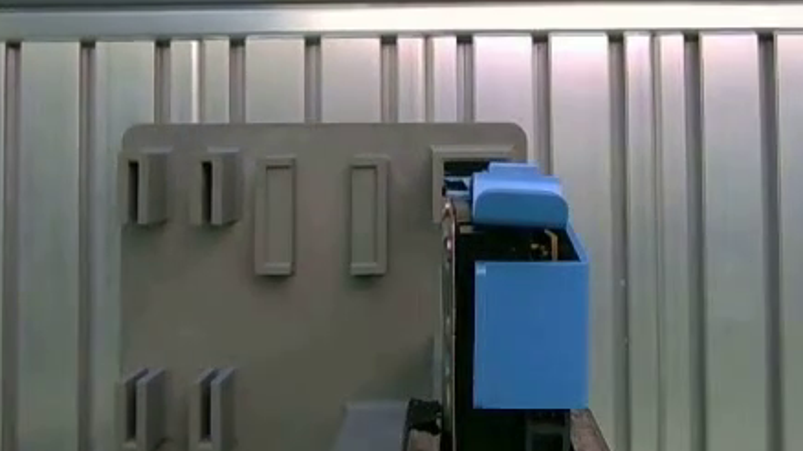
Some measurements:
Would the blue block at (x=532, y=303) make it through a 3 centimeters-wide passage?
yep
